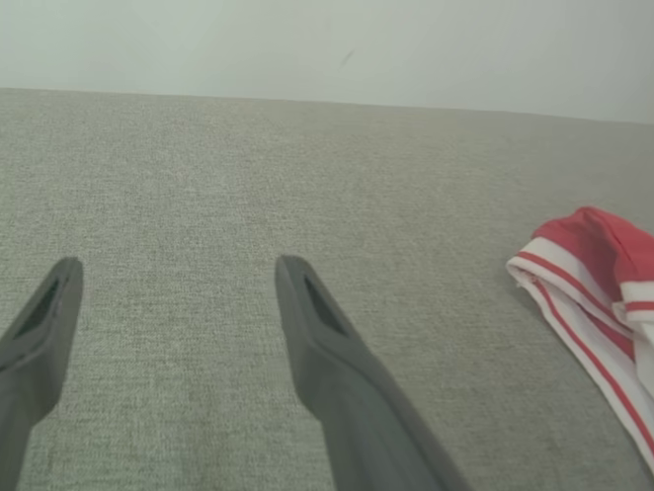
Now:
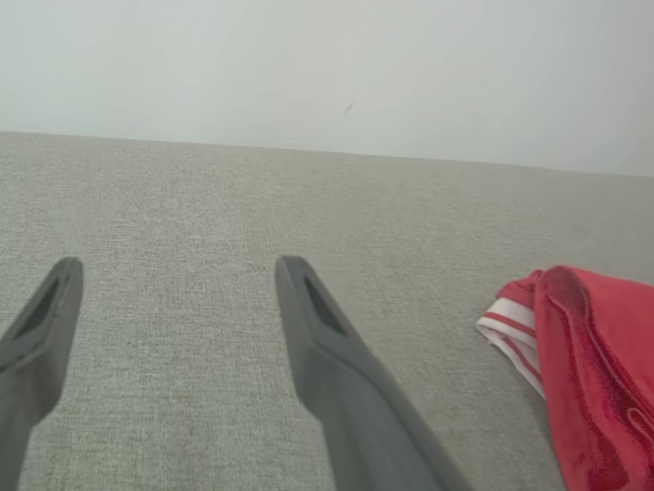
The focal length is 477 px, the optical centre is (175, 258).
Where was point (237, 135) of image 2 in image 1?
[231, 89]
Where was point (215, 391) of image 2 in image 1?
[216, 352]
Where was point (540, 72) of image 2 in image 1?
[548, 16]
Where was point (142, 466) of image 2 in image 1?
[138, 436]
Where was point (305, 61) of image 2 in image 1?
[302, 7]
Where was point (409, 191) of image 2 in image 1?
[416, 139]
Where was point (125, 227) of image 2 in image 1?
[114, 181]
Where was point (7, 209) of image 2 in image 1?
out of view
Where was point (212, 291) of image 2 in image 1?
[210, 246]
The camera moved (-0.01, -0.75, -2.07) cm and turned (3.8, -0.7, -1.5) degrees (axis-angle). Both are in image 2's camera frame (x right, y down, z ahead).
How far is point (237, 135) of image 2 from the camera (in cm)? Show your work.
In image 1: (231, 89)
Lens distortion: small
With the camera's turn undone = (231, 89) rotated by (-3.8, 0.7, 1.5) degrees = (240, 125)
Parallax in y = 125 - 135 = -10 px
Pixels from centre = 125 - 258 = -133 px
Depth = (focal length · move down - pixels from centre · move ahead) / parallax = (477 · (-0.75) - (-133) · (-2.07)) / (-10) = (-357.75 - 275.31) / (-10) = -633.06 / (-10) = 63.3 cm
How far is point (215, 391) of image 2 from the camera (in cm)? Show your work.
In image 1: (216, 352)
Lens distortion: small
With the camera's turn undone = (216, 352) rotated by (-3.8, 0.7, 1.5) degrees = (220, 387)
Parallax in x = 220 - 215 = 5 px, too small to triangulate
Depth ≈ 20.4 cm
